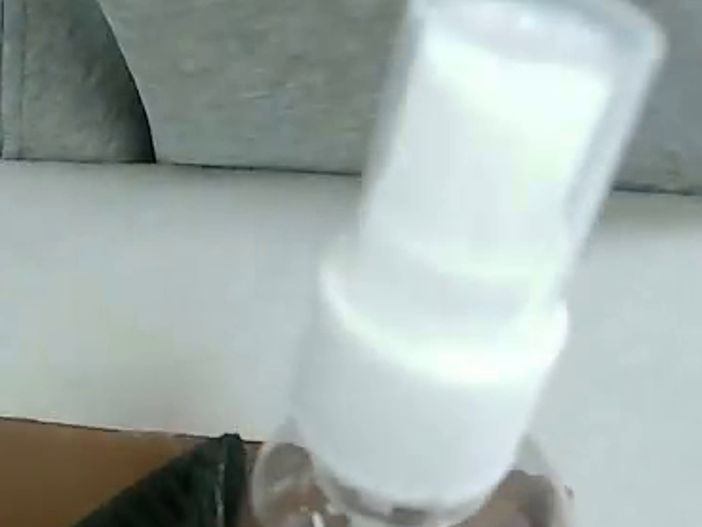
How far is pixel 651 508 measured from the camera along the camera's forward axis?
0.194m

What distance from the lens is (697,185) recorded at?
0.230m

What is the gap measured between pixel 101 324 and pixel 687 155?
0.156 meters

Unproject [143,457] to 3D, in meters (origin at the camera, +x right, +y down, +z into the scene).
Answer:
(-0.037, 0.034, 0.148)

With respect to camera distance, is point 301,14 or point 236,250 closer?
point 301,14

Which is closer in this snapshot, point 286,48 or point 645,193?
point 286,48

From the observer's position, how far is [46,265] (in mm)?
248

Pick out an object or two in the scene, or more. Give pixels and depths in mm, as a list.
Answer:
- grey sofa (250, 10): 184 mm

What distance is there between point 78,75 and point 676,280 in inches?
6.78

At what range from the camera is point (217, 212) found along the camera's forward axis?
25.8 centimetres

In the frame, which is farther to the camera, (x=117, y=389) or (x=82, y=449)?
(x=117, y=389)

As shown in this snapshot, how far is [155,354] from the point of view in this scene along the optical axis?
0.225 m

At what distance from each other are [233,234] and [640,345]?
116 mm

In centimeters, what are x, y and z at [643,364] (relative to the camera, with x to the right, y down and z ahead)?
(7.3, 2.6, 21.9)

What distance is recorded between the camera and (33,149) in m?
0.273

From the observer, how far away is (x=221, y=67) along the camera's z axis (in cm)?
20.4

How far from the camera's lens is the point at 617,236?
9.66 inches

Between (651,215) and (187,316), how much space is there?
5.24 inches
